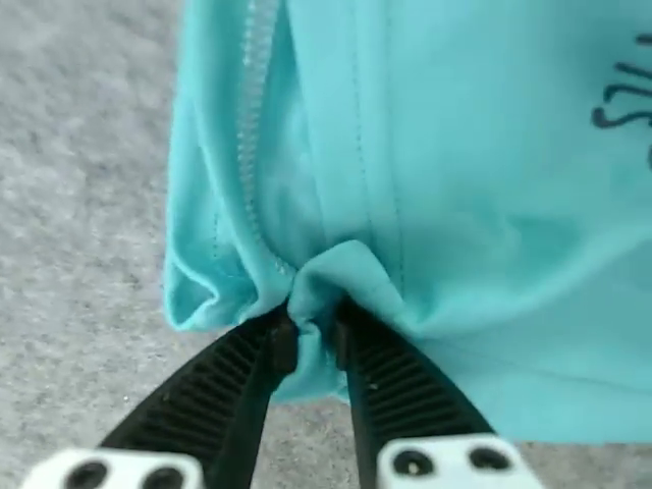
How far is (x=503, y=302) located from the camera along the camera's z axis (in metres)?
0.117

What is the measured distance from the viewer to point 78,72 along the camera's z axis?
9.8cm

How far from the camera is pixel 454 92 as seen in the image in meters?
0.096

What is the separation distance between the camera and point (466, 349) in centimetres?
12.7

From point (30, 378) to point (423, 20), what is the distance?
0.144 metres

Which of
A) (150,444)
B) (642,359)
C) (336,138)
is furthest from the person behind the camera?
(642,359)

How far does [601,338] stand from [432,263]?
0.167 ft

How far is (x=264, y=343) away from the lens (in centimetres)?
10.9

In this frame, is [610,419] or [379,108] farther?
[610,419]

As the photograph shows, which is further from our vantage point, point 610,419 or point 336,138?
point 610,419

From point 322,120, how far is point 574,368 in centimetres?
9.6

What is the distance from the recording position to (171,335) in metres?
0.132

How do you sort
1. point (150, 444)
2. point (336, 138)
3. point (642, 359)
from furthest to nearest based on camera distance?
1. point (642, 359)
2. point (336, 138)
3. point (150, 444)

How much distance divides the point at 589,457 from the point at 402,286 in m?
0.100

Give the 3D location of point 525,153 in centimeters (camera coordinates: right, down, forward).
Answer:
(4.7, -1.9, 10.3)

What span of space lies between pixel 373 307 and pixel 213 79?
6.6cm

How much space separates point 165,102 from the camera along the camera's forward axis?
0.101 m

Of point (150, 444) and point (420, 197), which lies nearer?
point (150, 444)

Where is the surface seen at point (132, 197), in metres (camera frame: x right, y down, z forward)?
(-0.043, -0.011, 0.111)

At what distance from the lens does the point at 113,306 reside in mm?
127

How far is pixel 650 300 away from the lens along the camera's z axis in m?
0.119

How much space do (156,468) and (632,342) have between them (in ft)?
0.393

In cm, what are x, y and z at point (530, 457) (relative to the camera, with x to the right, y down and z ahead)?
(7.2, 7.2, 15.6)
